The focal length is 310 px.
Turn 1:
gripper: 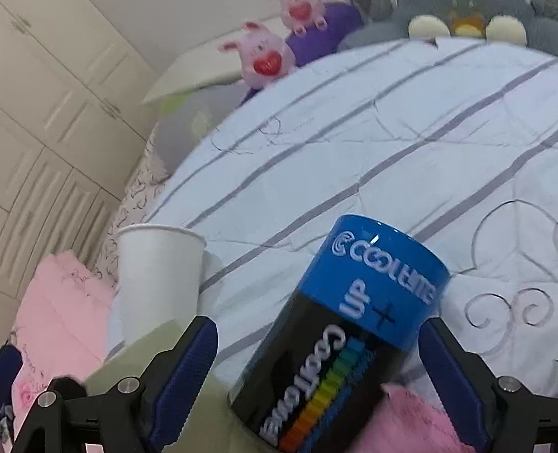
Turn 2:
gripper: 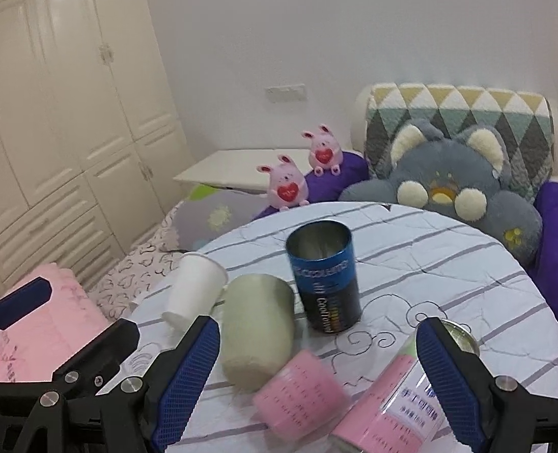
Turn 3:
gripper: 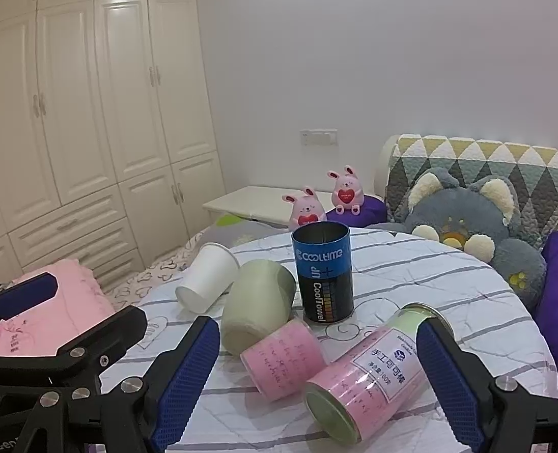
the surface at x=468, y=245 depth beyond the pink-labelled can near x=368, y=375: 23.1 in
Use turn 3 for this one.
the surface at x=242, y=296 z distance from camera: 13.4 in
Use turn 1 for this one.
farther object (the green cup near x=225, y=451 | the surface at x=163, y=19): the surface at x=163, y=19
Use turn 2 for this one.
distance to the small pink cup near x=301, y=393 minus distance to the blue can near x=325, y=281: -2.4 in
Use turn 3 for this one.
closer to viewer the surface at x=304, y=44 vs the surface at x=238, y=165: the surface at x=304, y=44
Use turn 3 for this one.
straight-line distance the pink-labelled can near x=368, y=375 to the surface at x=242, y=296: 6.9 in
